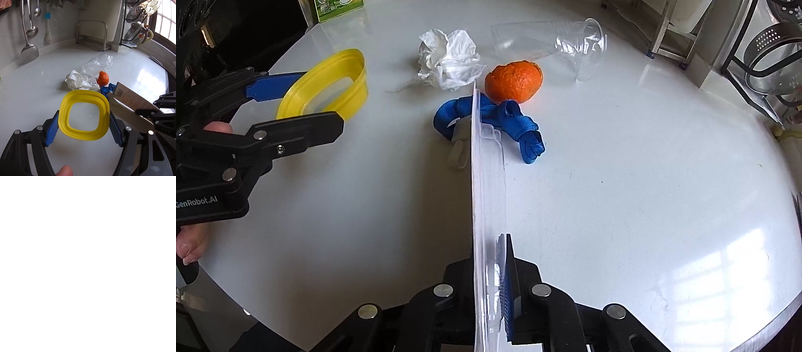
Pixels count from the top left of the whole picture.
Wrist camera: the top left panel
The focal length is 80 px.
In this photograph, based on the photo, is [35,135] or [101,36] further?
[101,36]

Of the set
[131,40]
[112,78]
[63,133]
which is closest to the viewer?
[63,133]

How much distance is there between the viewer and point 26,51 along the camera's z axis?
27.1 centimetres

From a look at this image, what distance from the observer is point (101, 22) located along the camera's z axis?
0.31 m

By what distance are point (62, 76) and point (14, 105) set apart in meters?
0.18

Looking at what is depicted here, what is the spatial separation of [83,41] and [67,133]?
52.9 cm

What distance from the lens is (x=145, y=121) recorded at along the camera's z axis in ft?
0.53

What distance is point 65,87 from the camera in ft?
0.75

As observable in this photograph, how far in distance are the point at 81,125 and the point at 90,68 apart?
153 millimetres

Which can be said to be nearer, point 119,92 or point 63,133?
point 63,133

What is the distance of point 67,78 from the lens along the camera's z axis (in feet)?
0.68

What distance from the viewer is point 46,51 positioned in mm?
405

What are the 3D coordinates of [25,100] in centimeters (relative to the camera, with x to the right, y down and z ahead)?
(-17.7, 3.4, 18.6)

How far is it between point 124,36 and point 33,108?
1.782 ft

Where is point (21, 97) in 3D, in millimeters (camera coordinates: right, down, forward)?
(-201, 27, 192)

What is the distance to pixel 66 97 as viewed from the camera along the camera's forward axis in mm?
122

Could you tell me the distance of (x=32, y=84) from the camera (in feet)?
0.76
